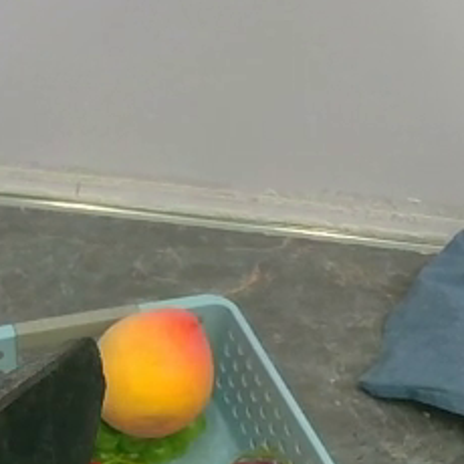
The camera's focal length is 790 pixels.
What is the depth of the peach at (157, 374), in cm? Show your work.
Real span ≈ 7.6 cm
Edges: (153, 309), (161, 436)
Span in pixels = √((161 - 153)² + (436 - 309)²) = 127 px
Distance = focal length × real span / span in pixels = 790 × 7.6 / 127 = 47.3 cm
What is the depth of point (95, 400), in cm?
14.5
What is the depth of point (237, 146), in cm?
76.9
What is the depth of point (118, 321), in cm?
50.9
